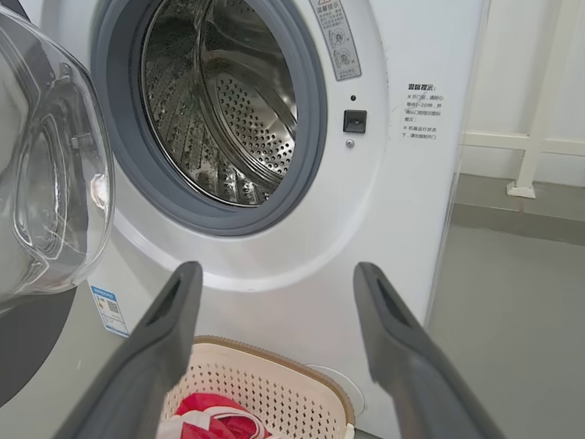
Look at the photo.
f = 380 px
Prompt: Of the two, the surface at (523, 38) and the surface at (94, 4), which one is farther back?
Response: the surface at (523, 38)

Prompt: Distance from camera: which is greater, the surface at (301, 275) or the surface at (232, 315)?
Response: the surface at (232, 315)

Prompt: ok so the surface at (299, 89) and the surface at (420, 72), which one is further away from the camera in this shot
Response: the surface at (299, 89)

